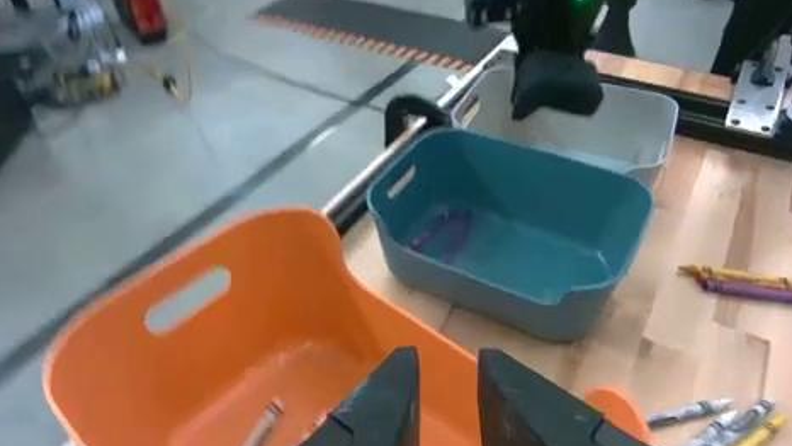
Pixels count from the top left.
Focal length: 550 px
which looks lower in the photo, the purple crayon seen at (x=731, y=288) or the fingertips the fingertips
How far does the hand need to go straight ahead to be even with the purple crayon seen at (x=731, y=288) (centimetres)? 32.9 cm
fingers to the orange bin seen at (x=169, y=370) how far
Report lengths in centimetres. 29.1 cm
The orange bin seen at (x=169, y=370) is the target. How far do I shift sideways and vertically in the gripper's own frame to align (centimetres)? left: 15.8 cm, down: 12.1 cm
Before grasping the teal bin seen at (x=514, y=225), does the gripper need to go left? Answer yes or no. no
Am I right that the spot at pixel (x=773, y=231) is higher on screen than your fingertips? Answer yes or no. yes
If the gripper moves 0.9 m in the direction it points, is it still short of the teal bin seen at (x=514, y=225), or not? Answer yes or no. no
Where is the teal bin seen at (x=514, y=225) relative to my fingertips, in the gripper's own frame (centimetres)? right: 9.7 cm, down: 7.7 cm, forward: 40.8 cm
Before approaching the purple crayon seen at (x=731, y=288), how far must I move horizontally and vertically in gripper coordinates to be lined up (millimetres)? right: 265 mm, down: 110 mm
